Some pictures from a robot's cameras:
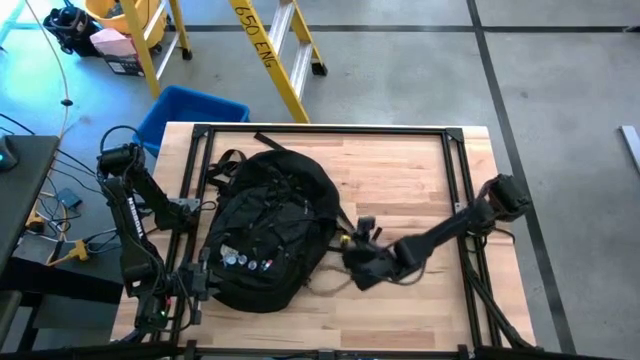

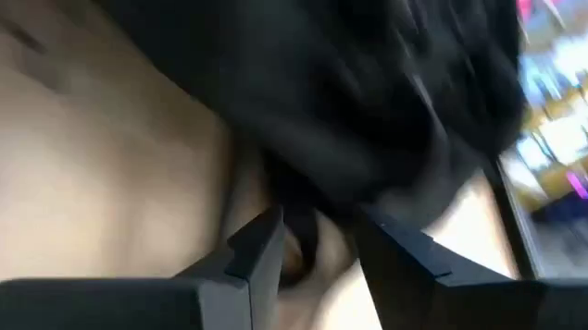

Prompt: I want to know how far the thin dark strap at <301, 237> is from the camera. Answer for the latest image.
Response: 23.0 cm.

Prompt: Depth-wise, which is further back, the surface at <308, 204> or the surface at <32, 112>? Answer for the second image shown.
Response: The surface at <308, 204>.

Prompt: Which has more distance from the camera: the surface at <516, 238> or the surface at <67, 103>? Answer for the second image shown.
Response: The surface at <516, 238>.

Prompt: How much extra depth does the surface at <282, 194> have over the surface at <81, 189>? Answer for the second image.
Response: 7.3 cm.

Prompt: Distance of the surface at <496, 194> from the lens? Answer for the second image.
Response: 45.3 cm.

